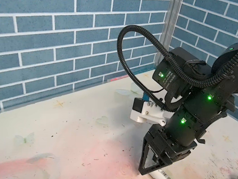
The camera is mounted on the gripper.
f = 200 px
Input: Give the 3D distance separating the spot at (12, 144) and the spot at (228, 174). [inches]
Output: approximately 19.9 inches
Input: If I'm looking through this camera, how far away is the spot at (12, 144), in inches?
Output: approximately 17.1 inches
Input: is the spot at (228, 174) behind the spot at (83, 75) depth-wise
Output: no
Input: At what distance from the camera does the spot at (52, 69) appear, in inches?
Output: approximately 23.2 inches
